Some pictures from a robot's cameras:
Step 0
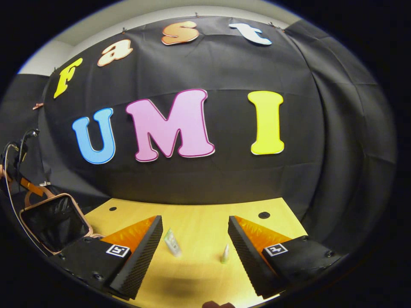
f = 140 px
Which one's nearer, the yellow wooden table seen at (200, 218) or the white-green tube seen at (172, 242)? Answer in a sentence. Pretty sure it's the white-green tube.
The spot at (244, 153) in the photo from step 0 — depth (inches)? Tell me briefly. About 22.0 inches.
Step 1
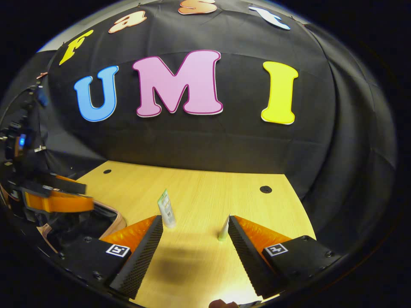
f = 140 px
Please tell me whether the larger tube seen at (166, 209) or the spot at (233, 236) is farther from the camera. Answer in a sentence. The larger tube seen at (166, 209) sits farther back.
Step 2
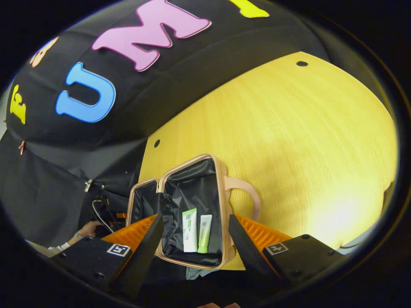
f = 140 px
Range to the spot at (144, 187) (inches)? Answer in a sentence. It's 19.3 inches away.
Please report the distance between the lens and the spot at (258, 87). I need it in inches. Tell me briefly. Around 17.6 inches.
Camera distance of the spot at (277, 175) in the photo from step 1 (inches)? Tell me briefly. Roughly 24.6 inches from the viewpoint.
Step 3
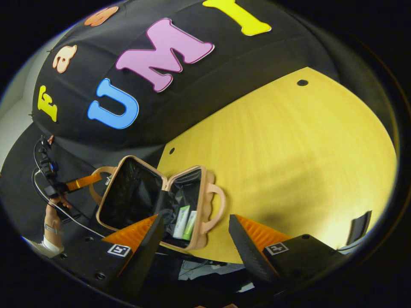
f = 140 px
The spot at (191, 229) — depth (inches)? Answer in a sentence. It's roughly 14.9 inches from the lens.
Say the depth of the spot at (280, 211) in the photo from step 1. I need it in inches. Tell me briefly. 15.8 inches from the camera.
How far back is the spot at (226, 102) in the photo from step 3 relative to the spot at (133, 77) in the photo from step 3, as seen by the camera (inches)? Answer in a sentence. Depth difference is 6.9 inches.
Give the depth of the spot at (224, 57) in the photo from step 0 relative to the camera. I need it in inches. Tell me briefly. Depth: 18.0 inches.
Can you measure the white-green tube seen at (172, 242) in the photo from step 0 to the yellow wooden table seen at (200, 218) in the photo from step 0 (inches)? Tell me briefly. Just about 9.9 inches.
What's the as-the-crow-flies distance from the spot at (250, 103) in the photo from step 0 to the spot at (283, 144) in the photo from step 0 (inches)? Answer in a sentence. They're about 9.6 inches apart.
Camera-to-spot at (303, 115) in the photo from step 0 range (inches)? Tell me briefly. Roughly 19.7 inches.
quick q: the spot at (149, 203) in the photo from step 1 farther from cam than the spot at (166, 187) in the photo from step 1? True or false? False
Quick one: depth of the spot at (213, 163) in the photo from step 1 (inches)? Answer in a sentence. It's roughly 24.7 inches from the lens.
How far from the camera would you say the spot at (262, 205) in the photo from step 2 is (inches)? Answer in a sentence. Its depth is about 10.8 inches.
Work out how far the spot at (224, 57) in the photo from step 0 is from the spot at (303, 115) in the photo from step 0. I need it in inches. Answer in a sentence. That's roughly 18.1 inches.
